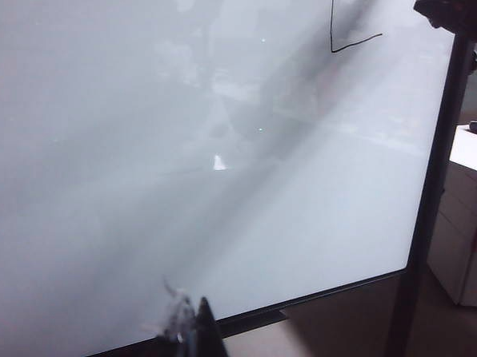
The blank whiteboard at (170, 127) left of the gripper?
yes

How far forward until the jaws are level with the blank whiteboard? Measure in inches.
15.0 in forward.

